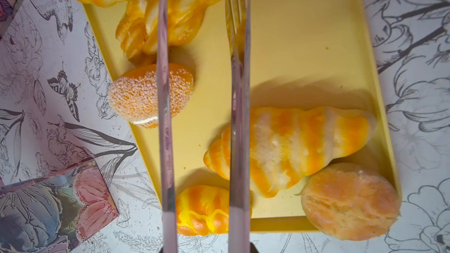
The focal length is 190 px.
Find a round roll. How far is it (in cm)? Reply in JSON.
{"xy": [351, 203], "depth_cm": 14.8}
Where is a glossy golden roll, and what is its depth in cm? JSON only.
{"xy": [297, 139], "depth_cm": 15.1}
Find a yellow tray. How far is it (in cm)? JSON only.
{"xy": [313, 67], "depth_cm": 16.6}
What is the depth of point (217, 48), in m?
0.20
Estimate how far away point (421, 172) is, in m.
0.16
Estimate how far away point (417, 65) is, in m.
0.14
